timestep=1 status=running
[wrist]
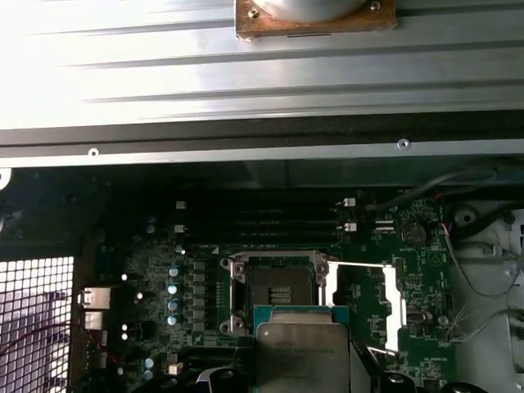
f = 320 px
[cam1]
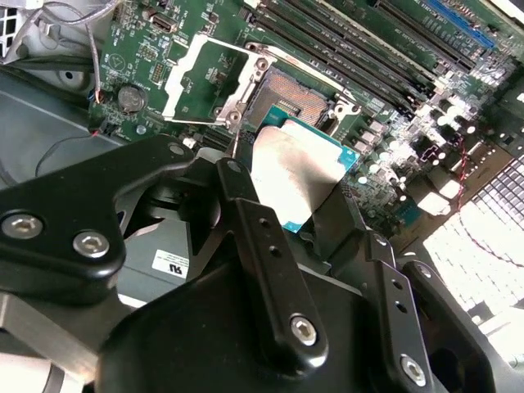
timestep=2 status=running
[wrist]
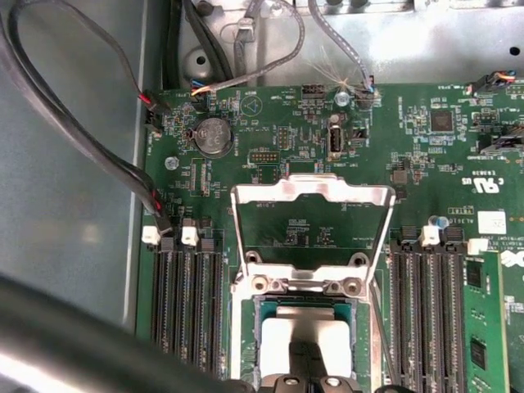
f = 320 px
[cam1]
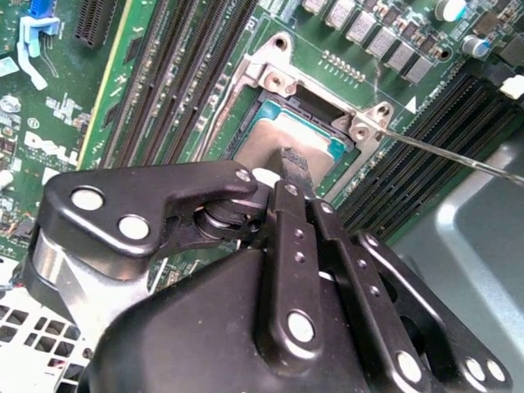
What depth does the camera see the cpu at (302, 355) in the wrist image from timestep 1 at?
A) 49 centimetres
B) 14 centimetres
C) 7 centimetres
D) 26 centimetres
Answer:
B) 14 centimetres
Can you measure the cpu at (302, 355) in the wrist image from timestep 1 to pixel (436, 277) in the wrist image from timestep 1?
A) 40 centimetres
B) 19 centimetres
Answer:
B) 19 centimetres
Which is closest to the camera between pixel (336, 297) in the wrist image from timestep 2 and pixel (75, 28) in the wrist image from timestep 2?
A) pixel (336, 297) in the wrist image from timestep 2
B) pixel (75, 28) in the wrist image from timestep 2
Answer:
B) pixel (75, 28) in the wrist image from timestep 2
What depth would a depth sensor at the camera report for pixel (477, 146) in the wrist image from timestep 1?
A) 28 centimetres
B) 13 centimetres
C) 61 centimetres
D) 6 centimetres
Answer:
B) 13 centimetres
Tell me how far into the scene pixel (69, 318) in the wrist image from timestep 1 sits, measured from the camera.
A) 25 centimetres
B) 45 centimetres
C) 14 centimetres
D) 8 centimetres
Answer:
A) 25 centimetres
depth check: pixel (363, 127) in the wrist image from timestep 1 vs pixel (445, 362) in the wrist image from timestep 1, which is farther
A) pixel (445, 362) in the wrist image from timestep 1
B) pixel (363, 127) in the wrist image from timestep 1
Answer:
A) pixel (445, 362) in the wrist image from timestep 1
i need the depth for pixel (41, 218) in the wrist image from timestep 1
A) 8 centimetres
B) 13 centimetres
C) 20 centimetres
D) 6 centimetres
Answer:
C) 20 centimetres
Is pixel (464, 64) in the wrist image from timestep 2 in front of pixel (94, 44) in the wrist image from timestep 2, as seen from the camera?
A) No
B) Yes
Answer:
A) No
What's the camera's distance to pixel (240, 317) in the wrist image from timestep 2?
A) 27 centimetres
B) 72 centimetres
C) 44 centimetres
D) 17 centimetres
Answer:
D) 17 centimetres
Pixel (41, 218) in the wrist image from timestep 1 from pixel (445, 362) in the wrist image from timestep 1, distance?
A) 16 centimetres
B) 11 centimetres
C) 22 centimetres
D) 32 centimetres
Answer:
D) 32 centimetres
